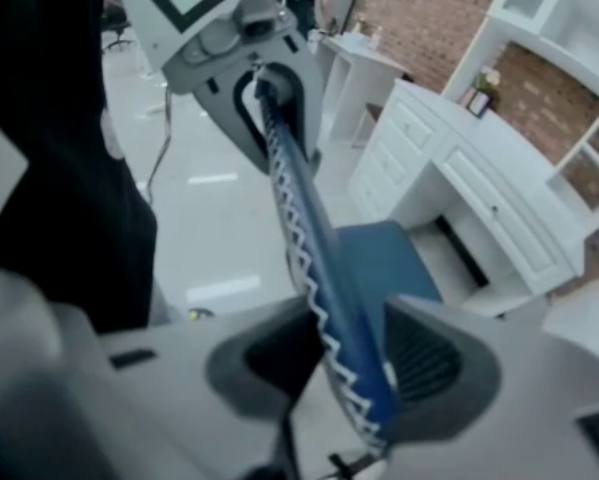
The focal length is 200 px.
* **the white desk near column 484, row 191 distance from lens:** 445 millimeters.
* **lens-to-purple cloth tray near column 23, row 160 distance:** Not in the image.
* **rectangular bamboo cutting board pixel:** Rectangular bamboo cutting board not visible.
